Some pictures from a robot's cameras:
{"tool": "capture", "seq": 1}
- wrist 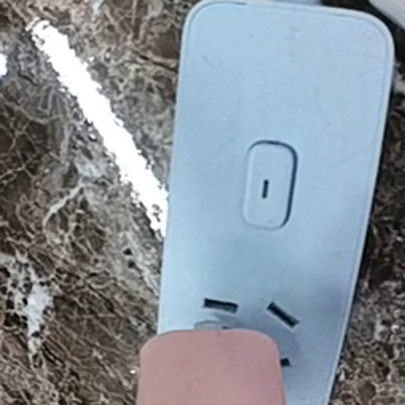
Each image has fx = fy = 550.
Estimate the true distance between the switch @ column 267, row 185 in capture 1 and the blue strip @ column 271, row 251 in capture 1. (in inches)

0.6 inches

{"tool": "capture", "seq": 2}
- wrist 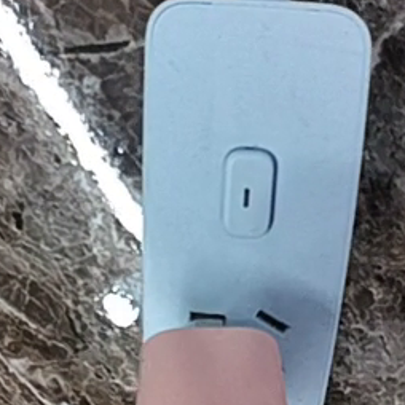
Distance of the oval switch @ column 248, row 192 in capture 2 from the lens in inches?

4.2 inches

